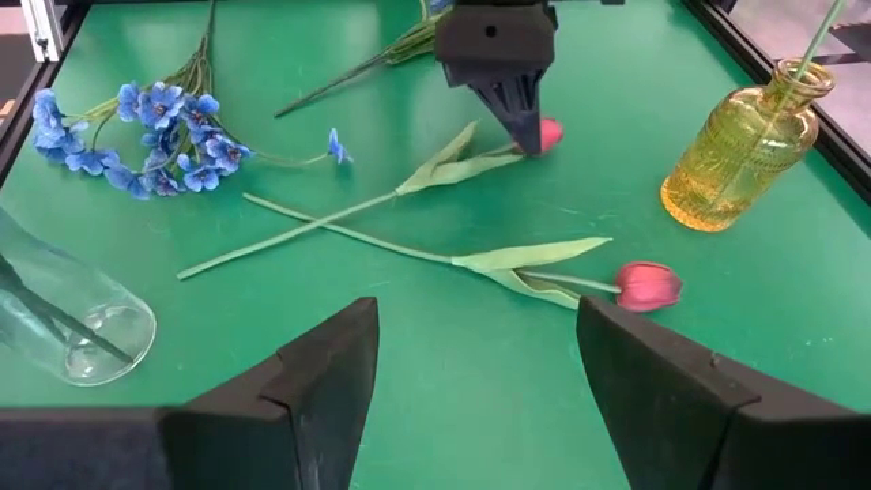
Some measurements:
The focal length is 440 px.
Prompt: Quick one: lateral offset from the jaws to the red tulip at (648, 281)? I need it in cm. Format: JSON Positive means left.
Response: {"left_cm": -13.6}

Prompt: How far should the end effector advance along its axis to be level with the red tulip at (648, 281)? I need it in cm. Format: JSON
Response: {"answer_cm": 17.4}

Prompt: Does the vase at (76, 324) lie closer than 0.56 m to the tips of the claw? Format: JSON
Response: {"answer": true}

